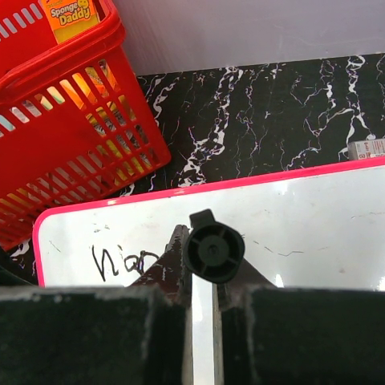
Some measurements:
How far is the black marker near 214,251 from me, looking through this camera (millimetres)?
81
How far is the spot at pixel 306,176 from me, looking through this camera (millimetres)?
203
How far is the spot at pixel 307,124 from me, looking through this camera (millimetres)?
465
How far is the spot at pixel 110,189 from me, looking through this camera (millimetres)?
506
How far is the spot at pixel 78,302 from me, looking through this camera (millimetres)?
36
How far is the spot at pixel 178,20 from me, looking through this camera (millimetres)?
553
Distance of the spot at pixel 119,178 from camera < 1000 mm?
yep
